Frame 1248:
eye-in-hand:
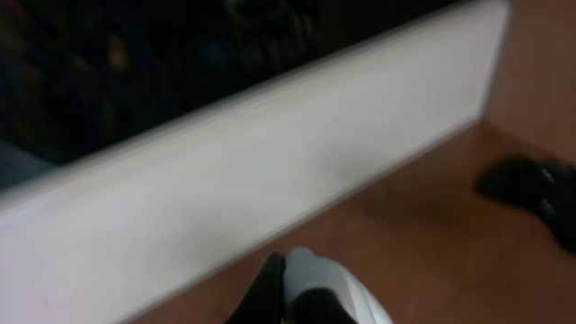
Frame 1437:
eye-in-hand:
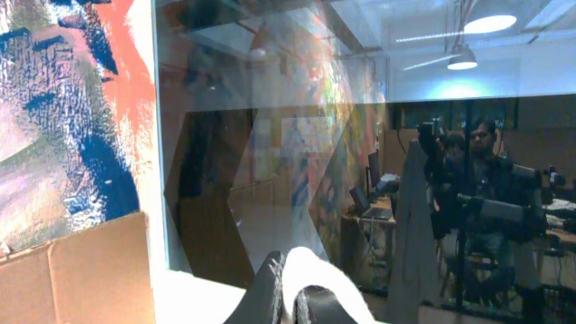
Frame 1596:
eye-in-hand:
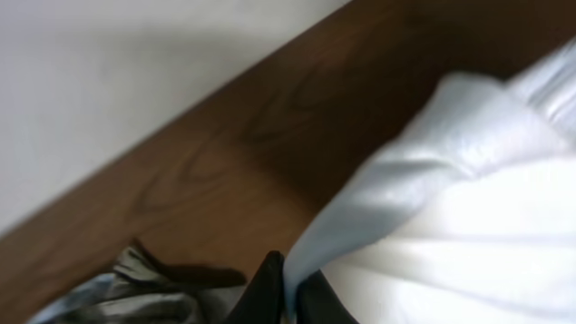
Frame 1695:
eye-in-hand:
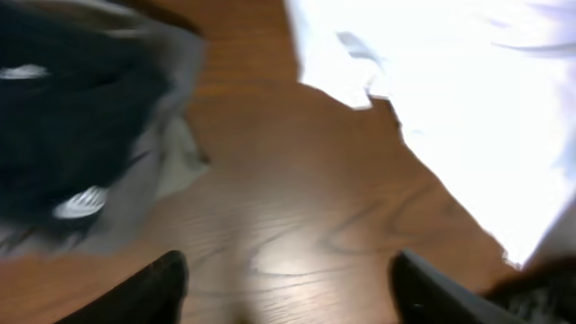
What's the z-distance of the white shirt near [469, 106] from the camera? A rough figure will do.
415 millimetres.

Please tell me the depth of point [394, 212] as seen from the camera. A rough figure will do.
416 millimetres.

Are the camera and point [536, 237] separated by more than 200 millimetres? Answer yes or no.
Yes.

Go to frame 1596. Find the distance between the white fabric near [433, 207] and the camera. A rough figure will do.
290 millimetres.

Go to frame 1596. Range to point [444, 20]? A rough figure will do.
461 millimetres.

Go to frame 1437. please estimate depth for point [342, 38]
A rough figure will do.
569 millimetres.

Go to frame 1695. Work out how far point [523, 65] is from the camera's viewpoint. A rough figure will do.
423 millimetres.

